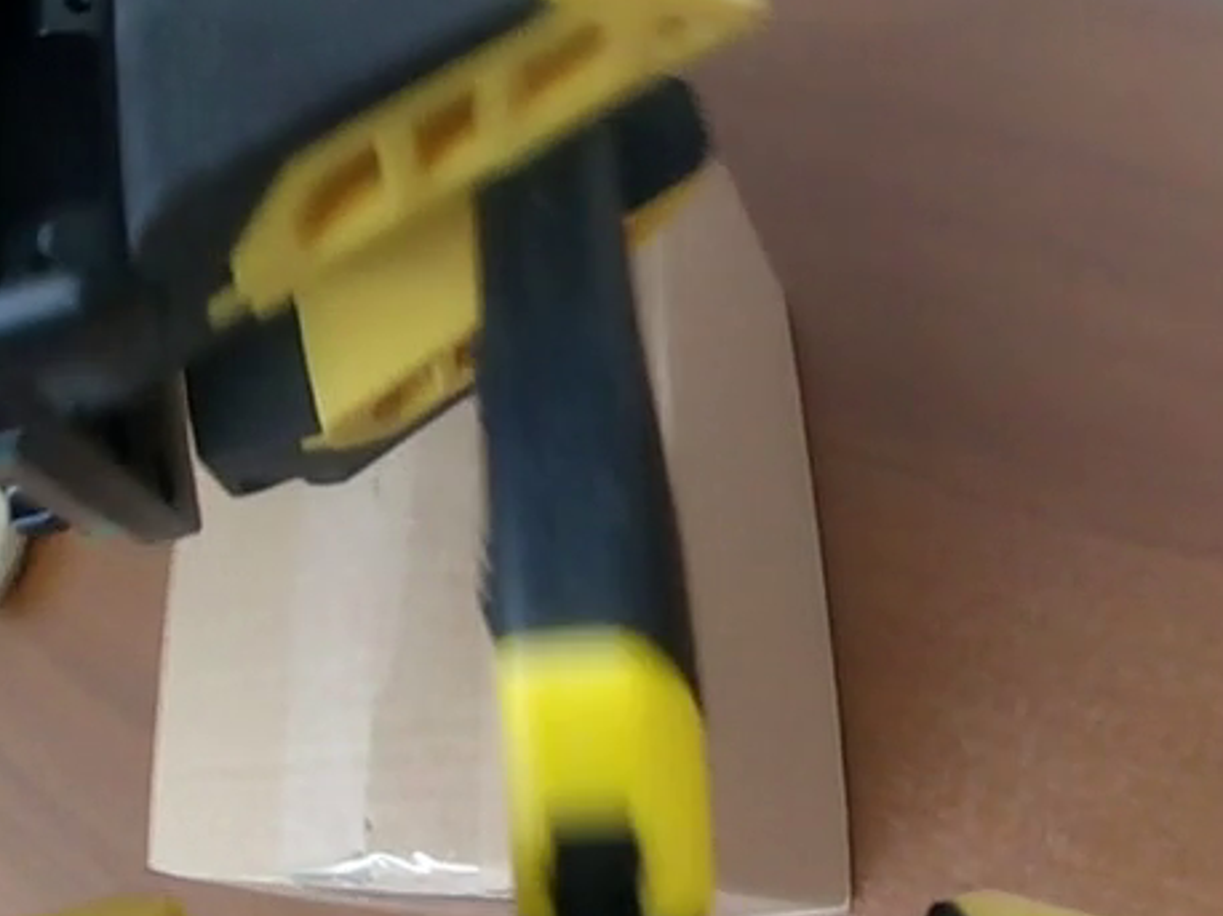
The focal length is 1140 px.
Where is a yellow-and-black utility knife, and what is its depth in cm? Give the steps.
Position in the image: (580, 551)
Edges: (488, 623), (688, 604)
Size in pixels = √((688 − 488)² + (623 − 604)²) = 201 px
Actual size ≈ 1.7 cm
Depth = focal length × actual size ÷ size in pixels = 1140 × 1.7 ÷ 201 = 9.6 cm
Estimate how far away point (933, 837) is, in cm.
31.8
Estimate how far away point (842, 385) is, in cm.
40.5
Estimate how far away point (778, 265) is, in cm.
43.9
